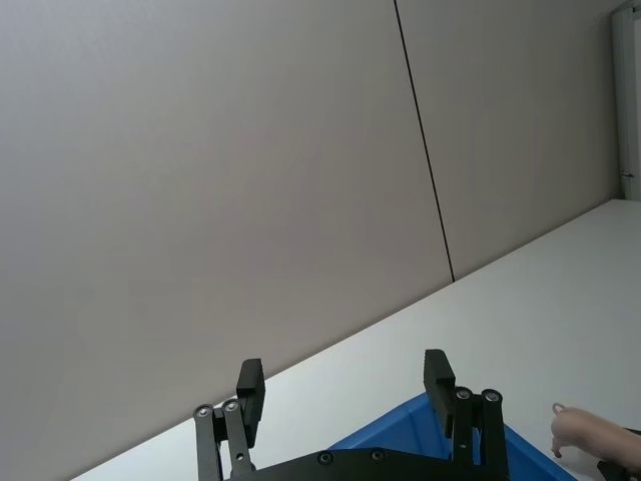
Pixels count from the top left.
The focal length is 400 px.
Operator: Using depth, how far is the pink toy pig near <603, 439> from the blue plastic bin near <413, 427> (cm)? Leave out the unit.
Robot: 14.6
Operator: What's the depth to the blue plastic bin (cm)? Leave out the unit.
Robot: 35.0
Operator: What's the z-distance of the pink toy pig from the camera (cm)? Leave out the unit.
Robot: 30.6
